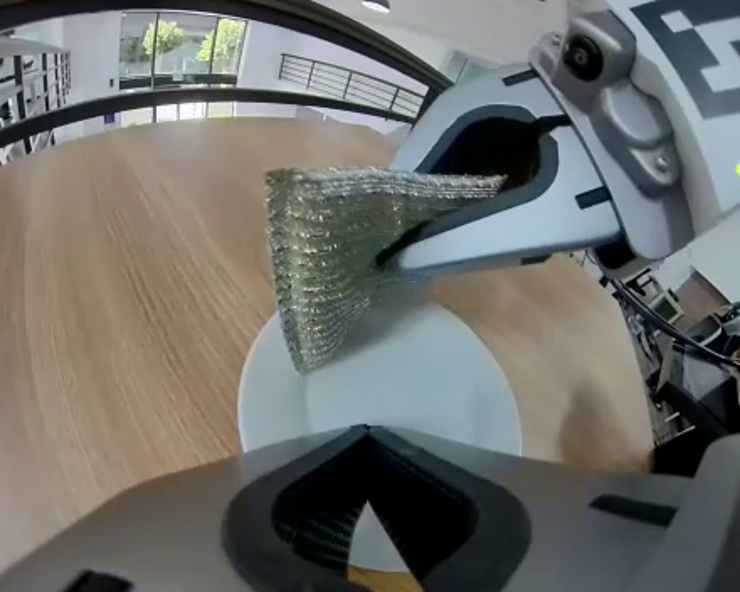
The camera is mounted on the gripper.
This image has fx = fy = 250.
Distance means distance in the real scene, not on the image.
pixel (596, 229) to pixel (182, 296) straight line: 0.208 meters
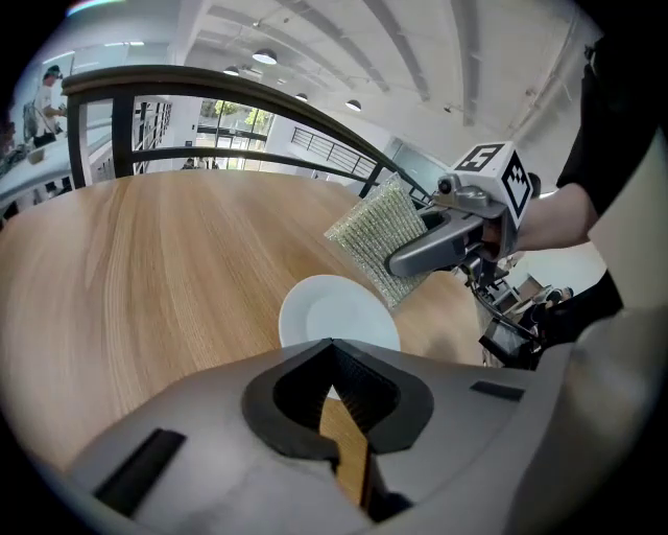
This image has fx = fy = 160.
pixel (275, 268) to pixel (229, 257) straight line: 0.067 meters
